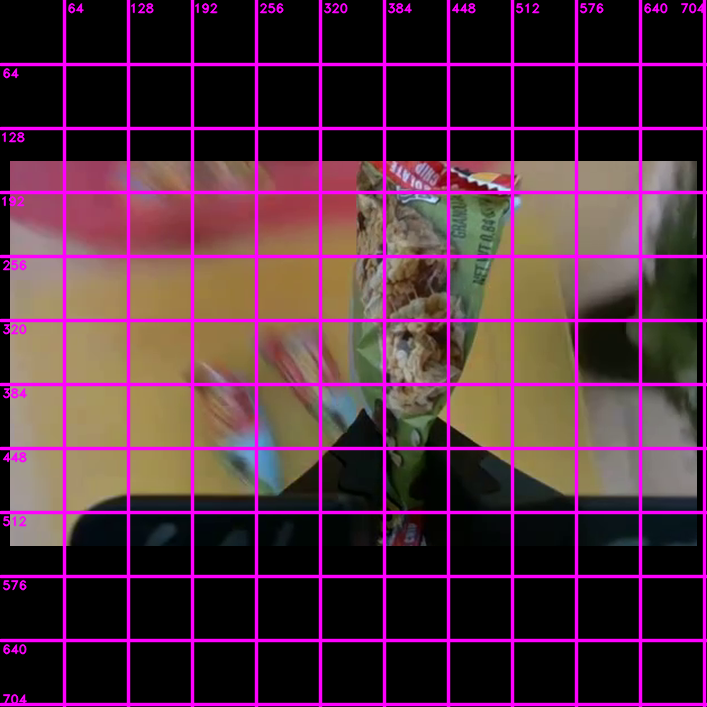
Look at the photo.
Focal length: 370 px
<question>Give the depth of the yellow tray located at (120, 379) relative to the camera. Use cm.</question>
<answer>21.5</answer>
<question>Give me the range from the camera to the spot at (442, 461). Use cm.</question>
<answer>6.9</answer>
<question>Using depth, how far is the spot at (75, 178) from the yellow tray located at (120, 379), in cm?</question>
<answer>11.9</answer>
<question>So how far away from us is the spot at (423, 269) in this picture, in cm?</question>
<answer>7.4</answer>
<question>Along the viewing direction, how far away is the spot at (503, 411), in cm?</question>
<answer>21.7</answer>
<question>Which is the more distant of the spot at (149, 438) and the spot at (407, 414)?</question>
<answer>spot at (149, 438)</answer>
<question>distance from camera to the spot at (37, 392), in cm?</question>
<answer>21.7</answer>
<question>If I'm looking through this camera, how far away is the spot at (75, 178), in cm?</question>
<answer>21.1</answer>
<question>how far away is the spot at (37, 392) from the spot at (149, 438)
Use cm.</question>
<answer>7.8</answer>
